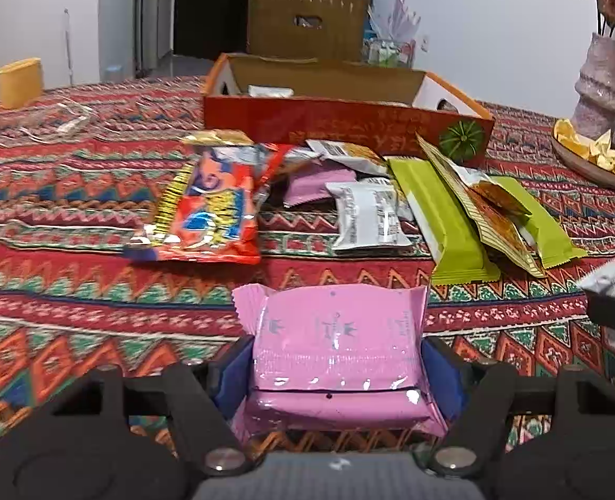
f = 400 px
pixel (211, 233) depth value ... 26.7cm
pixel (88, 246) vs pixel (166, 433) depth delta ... 10.5cm
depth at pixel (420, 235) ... 32.4cm
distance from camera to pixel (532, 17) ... 94.1cm
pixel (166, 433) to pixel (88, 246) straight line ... 17.3cm
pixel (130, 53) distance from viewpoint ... 288.8cm
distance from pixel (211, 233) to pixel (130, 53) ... 346.2cm
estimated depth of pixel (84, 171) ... 36.6cm
